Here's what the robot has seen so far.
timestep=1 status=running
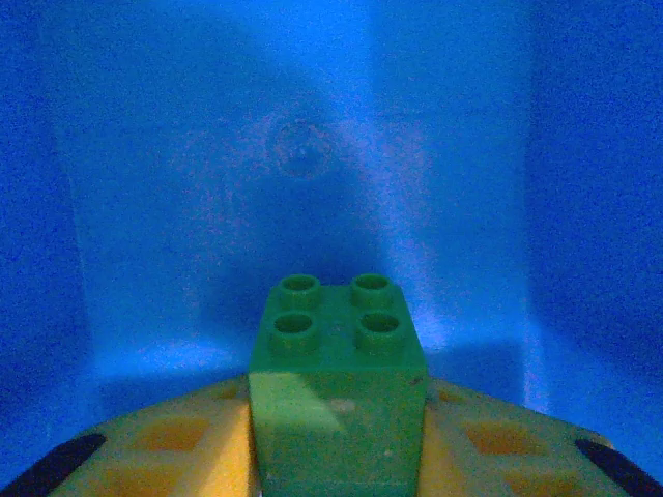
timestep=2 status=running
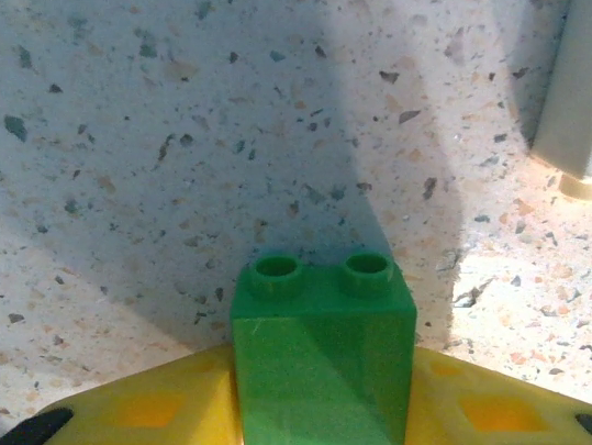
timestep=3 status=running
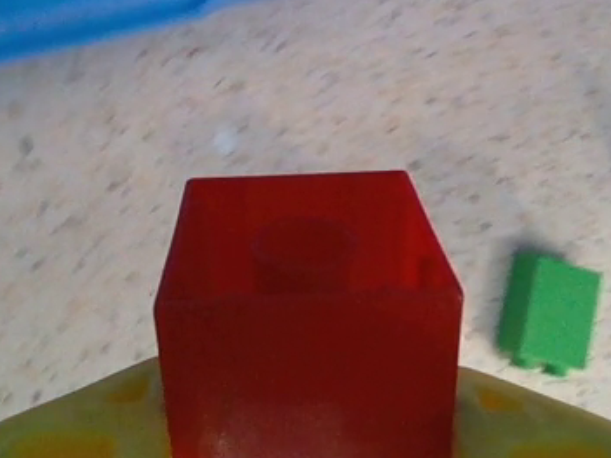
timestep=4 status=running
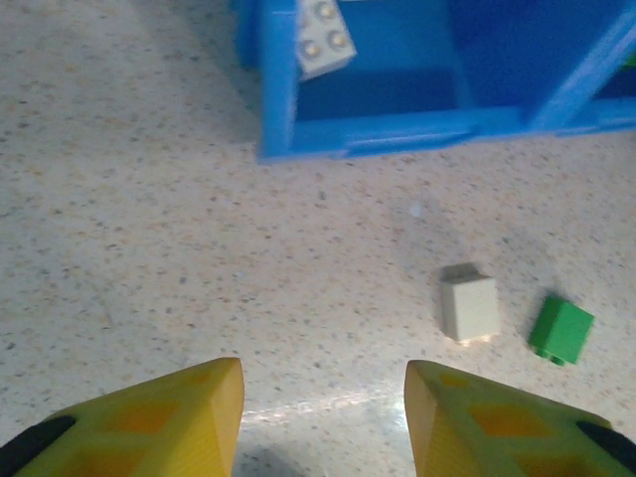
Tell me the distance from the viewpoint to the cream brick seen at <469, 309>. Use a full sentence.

From the viewpoint of this photo, the cream brick seen at <469, 309> is 24.9 cm away.

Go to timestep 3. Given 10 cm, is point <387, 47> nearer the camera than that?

No.

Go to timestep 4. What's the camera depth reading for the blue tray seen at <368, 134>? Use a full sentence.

The blue tray seen at <368, 134> sits 18.6 cm from the camera.

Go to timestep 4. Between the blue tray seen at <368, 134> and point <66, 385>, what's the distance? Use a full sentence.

From the blue tray seen at <368, 134> to point <66, 385> it is 20.7 cm.

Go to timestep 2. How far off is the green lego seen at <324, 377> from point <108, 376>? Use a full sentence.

Measured in 3D, the distance from point <108, 376> to the green lego seen at <324, 377> is 5.0 cm.

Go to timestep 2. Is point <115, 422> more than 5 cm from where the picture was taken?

Yes.

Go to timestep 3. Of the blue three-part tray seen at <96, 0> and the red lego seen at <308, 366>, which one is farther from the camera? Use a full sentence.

For the red lego seen at <308, 366> versus the blue three-part tray seen at <96, 0>, the deeper object is the blue three-part tray.

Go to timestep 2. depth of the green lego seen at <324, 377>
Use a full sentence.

The green lego seen at <324, 377> is at a depth of 7.9 cm.

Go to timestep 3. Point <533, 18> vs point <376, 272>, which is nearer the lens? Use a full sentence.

Checking point <533, 18> against point <376, 272>, the one with less depth is point <376, 272>.

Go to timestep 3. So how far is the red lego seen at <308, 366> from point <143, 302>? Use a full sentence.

The vector from the red lego seen at <308, 366> to point <143, 302> has a length of 16.1 cm.

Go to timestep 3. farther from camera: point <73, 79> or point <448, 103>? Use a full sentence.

For point <73, 79> versus point <448, 103>, the deeper object is point <448, 103>.

